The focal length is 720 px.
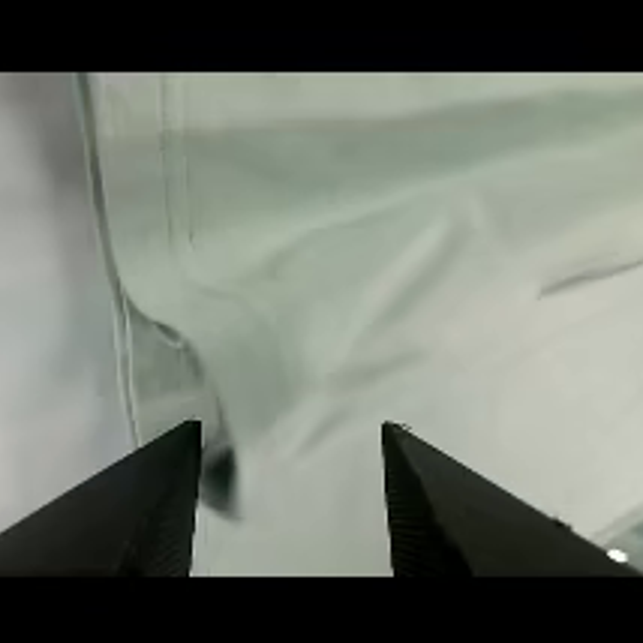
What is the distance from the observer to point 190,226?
0.198 meters

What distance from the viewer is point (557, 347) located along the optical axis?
13.20 inches

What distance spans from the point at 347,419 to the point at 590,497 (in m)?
0.221

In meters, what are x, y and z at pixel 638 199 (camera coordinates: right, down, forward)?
(0.141, -0.054, 0.327)

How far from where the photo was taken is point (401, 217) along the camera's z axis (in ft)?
0.799

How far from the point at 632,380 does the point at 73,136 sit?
1.070ft

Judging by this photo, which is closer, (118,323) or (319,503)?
(118,323)

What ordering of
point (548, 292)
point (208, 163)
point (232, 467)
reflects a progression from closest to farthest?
point (208, 163) < point (232, 467) < point (548, 292)

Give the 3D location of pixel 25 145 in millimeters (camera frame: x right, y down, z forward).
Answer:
(-68, -40, 165)

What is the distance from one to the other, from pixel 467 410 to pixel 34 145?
21.0 centimetres

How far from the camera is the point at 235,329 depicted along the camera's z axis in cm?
22.0

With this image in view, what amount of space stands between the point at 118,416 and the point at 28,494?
0.033m

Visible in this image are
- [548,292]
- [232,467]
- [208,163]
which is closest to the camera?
[208,163]

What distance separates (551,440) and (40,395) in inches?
10.34

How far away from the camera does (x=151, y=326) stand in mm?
202

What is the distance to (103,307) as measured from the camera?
0.192m

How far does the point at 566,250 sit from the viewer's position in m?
0.309

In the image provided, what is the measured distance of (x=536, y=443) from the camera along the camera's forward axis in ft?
1.177

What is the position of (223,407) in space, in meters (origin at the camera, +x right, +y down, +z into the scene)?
(-0.031, 0.027, 0.230)

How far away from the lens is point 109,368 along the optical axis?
7.86 inches

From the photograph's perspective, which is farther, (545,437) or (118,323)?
(545,437)

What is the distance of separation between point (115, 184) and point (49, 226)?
1.9 centimetres
